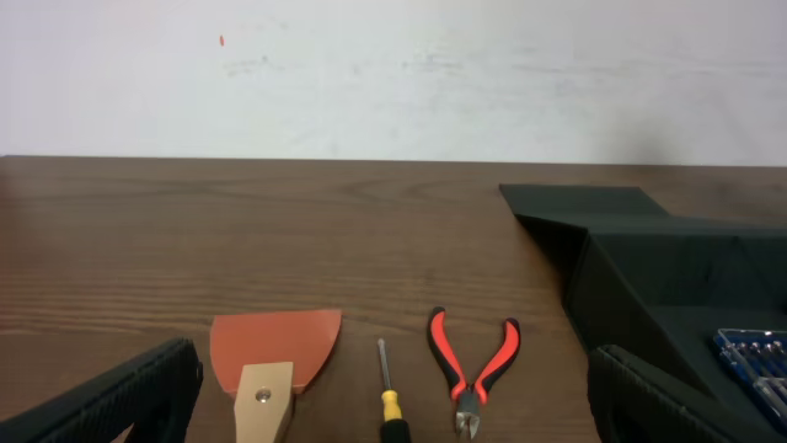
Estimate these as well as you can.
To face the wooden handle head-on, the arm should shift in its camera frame down.
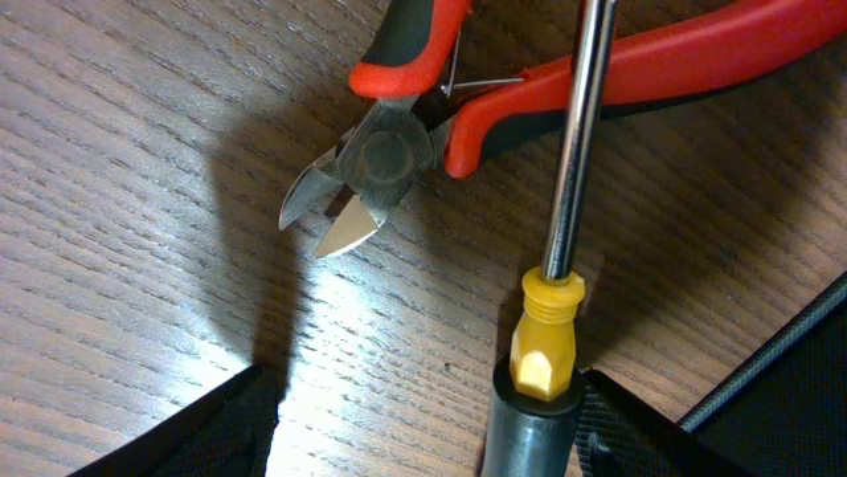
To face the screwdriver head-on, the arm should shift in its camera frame up.
